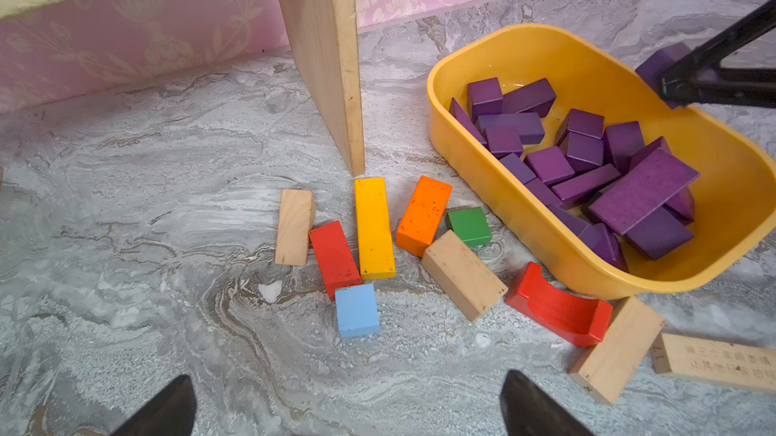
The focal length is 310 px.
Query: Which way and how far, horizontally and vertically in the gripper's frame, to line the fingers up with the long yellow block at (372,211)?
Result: Right by 2.1 cm, then down by 4.3 cm.
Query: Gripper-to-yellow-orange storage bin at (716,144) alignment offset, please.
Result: Right by 28.5 cm, then up by 2.1 cm.
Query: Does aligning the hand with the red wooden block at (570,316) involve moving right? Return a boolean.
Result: True
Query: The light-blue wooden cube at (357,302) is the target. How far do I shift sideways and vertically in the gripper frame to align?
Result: Right by 0.6 cm, then down by 7.6 cm.
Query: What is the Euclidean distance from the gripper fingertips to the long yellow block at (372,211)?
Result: Roughly 19.8 cm.
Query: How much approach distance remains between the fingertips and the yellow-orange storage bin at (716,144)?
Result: Roughly 17.5 cm.
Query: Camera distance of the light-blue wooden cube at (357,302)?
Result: Roughly 23.4 cm.
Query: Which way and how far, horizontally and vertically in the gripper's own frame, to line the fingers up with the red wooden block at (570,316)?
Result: Right by 16.3 cm, then down by 8.1 cm.
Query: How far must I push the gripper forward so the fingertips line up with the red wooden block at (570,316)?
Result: Roughly 11.0 cm.
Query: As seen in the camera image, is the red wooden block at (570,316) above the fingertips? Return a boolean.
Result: True.
